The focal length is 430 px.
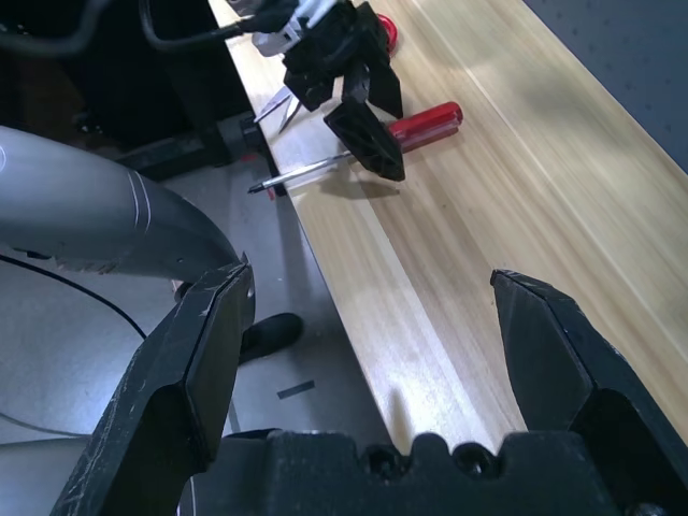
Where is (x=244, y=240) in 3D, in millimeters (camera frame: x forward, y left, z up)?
(1006, 219, 40)

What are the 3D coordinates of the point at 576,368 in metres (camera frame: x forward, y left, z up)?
(0.083, -0.047, -0.022)

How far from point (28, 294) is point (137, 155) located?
421 millimetres

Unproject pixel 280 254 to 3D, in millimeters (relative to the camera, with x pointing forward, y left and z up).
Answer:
(986, 132, 7)

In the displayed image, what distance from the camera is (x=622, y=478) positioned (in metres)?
0.074

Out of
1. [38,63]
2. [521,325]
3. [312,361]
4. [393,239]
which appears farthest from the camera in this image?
[38,63]

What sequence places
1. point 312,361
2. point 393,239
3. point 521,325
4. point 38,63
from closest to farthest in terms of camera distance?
point 521,325 → point 393,239 → point 312,361 → point 38,63

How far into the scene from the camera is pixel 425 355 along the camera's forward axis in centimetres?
28.0

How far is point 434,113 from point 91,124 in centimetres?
100.9

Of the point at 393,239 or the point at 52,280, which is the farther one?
the point at 52,280

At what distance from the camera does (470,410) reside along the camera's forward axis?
26.5 centimetres

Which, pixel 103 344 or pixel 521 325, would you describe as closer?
pixel 521 325

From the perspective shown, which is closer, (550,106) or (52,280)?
(550,106)

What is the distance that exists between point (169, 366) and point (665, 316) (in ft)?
1.067

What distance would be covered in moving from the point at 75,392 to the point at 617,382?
1.060 meters

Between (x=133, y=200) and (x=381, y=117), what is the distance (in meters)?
0.223

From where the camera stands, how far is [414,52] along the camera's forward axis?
393mm

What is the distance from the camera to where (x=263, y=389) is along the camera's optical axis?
0.858 metres

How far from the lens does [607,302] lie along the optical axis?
0.290 meters

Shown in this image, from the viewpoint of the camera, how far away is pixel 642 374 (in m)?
0.271

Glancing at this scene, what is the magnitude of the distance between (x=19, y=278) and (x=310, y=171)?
103.3cm

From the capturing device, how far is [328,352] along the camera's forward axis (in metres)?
0.883

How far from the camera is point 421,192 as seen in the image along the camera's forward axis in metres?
0.328
